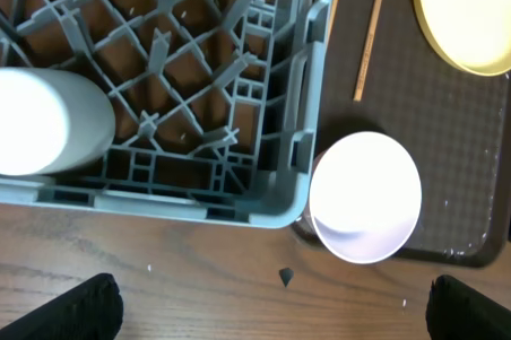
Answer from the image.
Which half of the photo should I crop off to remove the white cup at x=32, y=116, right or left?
Left
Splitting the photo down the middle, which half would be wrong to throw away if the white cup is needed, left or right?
Left
